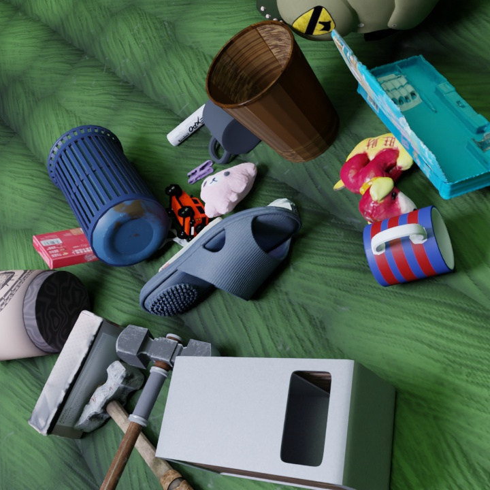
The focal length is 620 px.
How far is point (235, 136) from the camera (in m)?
0.95
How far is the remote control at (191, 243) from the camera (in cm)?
90.8
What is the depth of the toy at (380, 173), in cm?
77.6
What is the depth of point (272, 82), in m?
0.79
